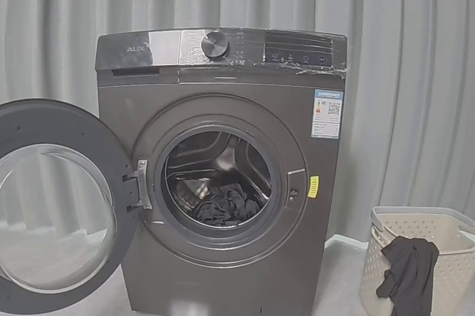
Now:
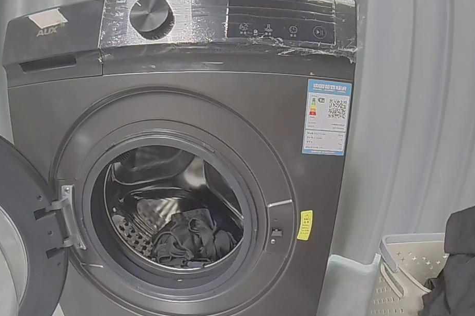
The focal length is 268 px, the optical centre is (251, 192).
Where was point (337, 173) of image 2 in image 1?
[334, 152]
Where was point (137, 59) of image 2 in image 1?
[204, 73]
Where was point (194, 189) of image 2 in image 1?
[225, 171]
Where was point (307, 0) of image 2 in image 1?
[314, 37]
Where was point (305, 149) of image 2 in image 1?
[313, 134]
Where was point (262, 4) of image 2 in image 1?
[286, 41]
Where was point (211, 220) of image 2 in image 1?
[242, 191]
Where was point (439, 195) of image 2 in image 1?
[425, 183]
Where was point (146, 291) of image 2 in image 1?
[194, 242]
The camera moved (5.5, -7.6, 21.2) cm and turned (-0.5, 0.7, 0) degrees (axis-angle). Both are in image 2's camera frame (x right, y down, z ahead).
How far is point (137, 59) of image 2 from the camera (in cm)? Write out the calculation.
Match in image 1: (204, 73)
Lens distortion: too large to triangulate
Estimated depth ≈ 35.1 cm
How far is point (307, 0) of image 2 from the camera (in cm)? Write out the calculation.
Match in image 1: (314, 37)
Lens distortion: too large to triangulate
Estimated depth ≈ 32.7 cm
